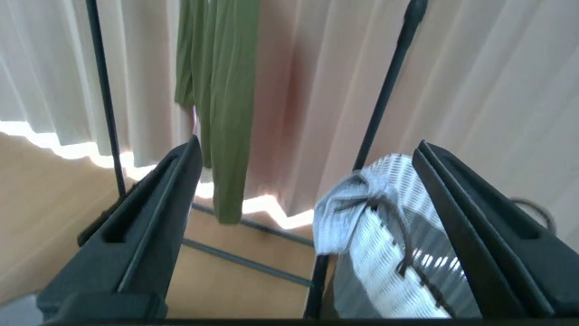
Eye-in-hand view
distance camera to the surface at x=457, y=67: 30.6 in.
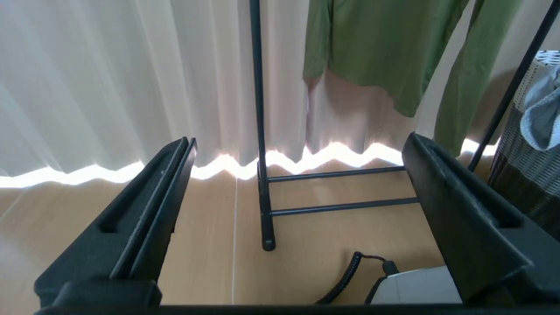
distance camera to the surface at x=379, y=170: 44.1 in.
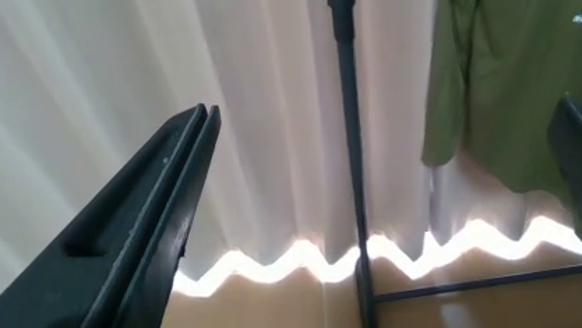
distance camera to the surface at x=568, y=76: 23.1 in.
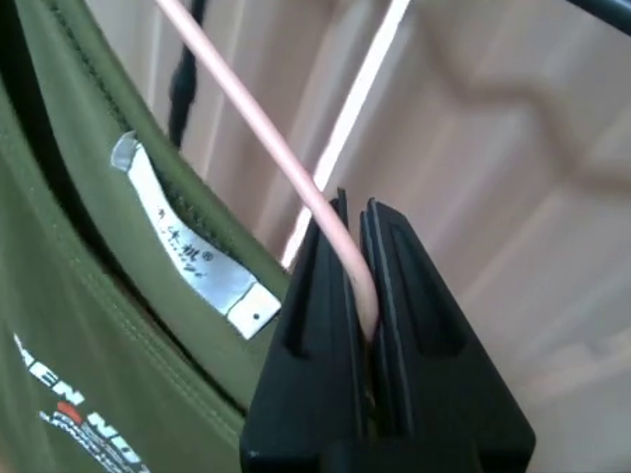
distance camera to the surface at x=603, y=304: 22.9 in.
